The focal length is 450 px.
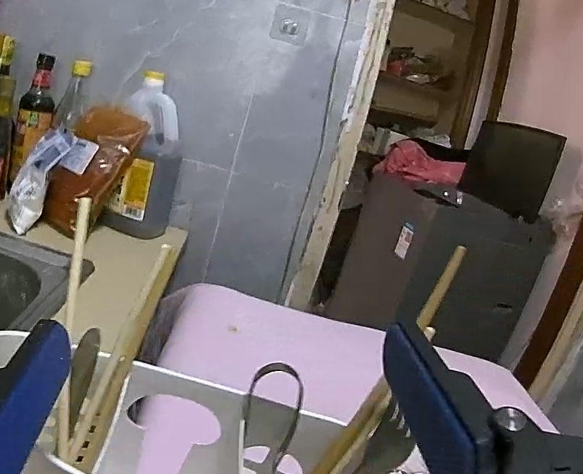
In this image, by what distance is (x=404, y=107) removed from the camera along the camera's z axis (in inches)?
79.35

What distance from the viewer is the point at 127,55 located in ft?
2.173

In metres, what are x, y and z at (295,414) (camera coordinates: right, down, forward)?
(0.004, 0.083, 0.199)

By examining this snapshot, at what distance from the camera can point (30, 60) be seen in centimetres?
64.5

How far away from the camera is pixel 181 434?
319mm

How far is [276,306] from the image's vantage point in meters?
0.564

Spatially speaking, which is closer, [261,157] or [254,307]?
[254,307]

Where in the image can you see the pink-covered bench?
(293, 356)

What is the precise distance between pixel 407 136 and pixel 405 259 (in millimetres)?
875

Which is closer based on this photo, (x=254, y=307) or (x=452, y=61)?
(x=254, y=307)

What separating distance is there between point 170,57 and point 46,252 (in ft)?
1.233

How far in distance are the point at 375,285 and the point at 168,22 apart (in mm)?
1027

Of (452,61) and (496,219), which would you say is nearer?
(496,219)

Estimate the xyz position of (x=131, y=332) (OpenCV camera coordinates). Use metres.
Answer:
(-0.070, 0.043, 0.186)

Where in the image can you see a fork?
(394, 421)

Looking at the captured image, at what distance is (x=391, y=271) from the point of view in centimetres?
133.6

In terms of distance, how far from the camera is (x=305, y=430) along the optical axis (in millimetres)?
201

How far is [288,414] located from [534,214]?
131.4 cm

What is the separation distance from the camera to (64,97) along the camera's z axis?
65.5 centimetres
